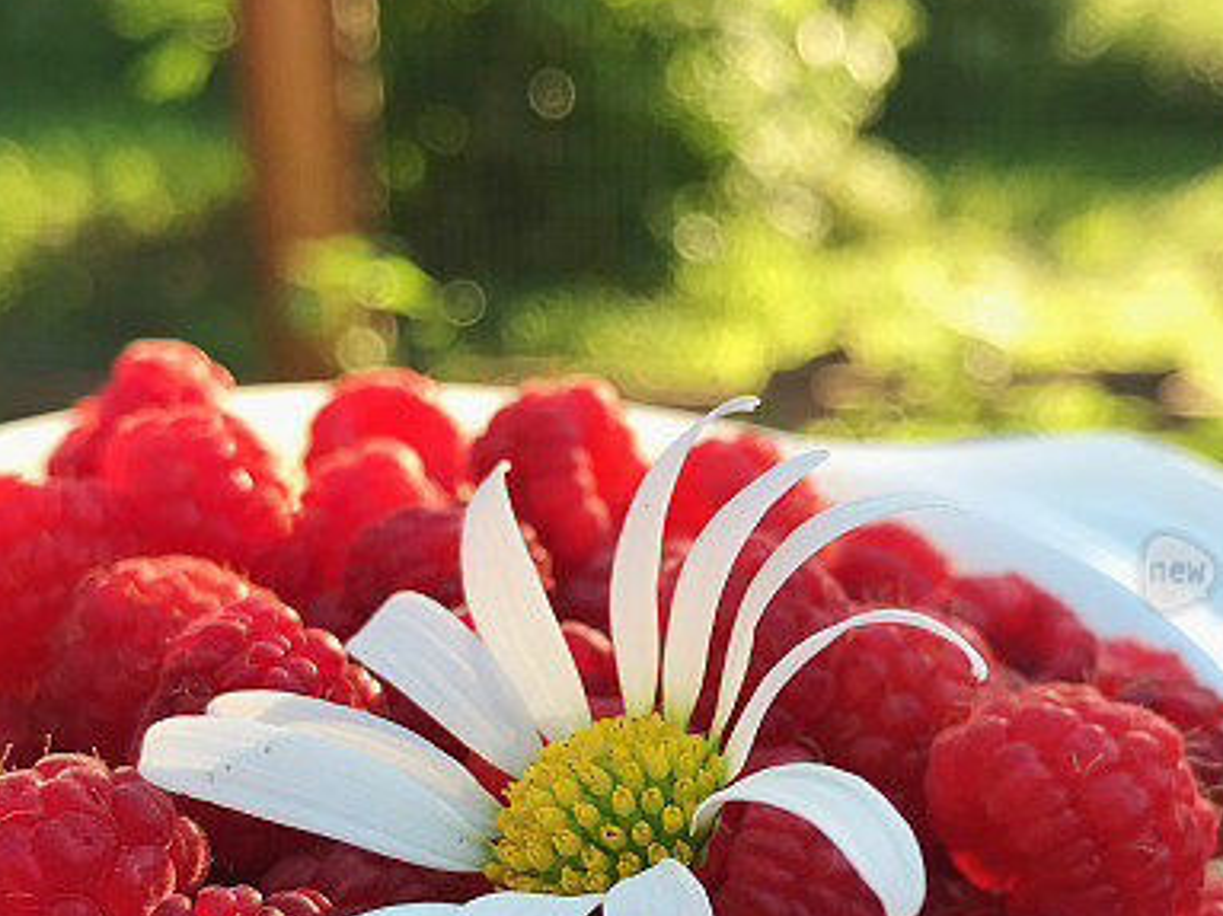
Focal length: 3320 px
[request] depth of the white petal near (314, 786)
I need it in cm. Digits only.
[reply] 19.7
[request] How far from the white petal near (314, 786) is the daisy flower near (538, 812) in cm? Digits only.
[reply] 1.3
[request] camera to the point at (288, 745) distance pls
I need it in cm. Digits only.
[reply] 19.7
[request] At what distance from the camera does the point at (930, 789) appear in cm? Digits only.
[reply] 20.9
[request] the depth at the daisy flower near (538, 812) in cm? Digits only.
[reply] 20.0
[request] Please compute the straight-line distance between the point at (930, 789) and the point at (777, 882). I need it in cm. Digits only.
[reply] 1.4
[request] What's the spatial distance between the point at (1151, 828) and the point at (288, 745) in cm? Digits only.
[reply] 5.4
